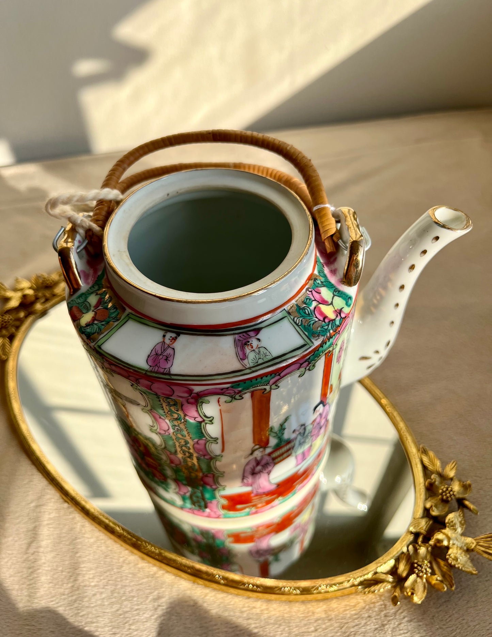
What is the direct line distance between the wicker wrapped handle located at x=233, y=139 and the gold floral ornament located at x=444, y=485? roughly 0.196 m
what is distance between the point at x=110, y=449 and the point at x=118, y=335 roughly 0.145 m
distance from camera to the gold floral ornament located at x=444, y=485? roughly 0.372 m
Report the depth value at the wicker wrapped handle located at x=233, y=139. roughly 0.323 m
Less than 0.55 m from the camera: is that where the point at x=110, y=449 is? yes
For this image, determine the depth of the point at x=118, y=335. roughly 0.286 m
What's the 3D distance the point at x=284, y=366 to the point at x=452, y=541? roughly 0.139 m
